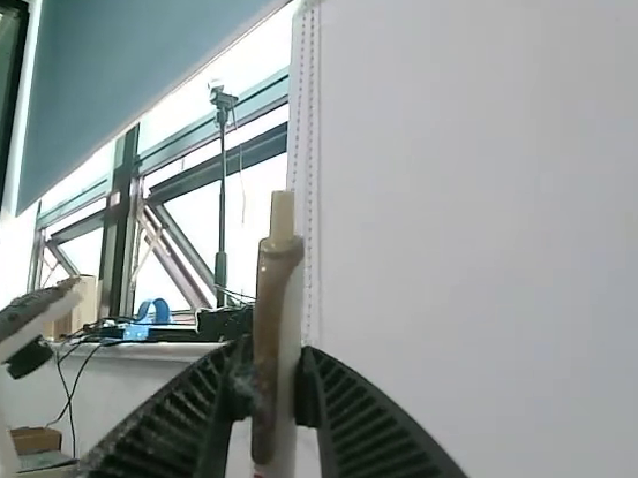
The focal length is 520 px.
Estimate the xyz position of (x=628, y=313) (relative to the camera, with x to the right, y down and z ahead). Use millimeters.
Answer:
(243, 59, 412)

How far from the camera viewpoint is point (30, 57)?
79.88 inches

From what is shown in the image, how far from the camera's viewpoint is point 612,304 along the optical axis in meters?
0.422

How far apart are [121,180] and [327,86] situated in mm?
1036

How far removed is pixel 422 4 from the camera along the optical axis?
2.055 feet

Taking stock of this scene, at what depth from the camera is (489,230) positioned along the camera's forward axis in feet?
1.684

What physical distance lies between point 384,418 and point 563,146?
1.468ft

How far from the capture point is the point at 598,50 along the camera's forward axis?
18.39 inches

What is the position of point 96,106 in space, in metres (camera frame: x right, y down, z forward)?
(-0.580, -0.346, 1.359)

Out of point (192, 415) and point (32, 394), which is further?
point (32, 394)

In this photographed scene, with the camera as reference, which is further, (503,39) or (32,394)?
(32,394)

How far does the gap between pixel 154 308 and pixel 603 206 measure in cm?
93.2

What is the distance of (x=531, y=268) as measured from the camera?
476 millimetres

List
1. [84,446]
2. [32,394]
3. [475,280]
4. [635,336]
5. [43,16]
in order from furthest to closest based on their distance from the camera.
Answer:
[43,16] > [32,394] > [84,446] > [475,280] > [635,336]

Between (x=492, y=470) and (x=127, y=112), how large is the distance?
1.065 metres

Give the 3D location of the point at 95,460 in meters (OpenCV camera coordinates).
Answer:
(-0.036, 0.035, 0.082)

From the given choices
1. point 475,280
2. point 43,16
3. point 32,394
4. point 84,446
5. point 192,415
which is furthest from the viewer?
point 43,16

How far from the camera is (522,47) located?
1.713 feet

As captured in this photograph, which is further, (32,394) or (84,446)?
(32,394)

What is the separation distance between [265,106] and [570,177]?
709mm

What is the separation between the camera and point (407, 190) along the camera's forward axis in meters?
0.597

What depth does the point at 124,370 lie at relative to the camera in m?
1.061

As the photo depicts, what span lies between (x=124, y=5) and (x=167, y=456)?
1.457 metres
